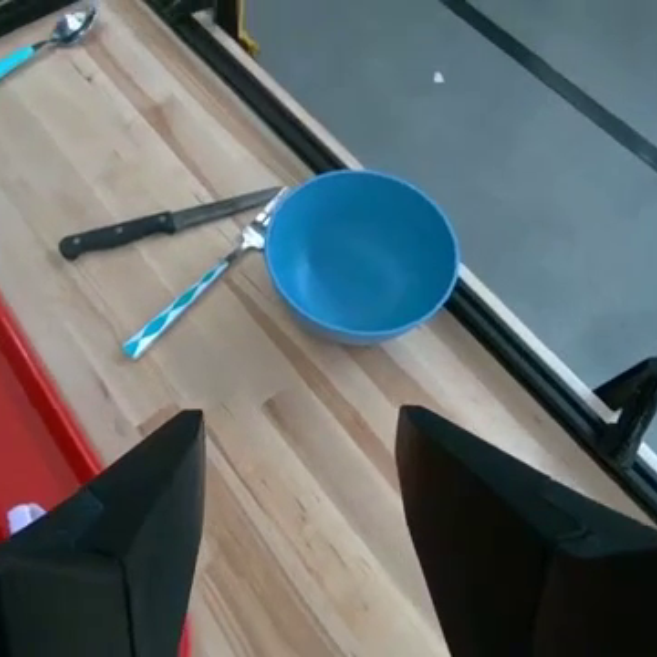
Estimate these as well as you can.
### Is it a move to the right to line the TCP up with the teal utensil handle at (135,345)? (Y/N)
N

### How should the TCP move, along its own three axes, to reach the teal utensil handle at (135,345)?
left by 0.102 metres, down by 0.127 metres, forward by 0.360 metres

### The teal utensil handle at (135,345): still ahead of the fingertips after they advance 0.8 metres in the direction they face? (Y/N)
N

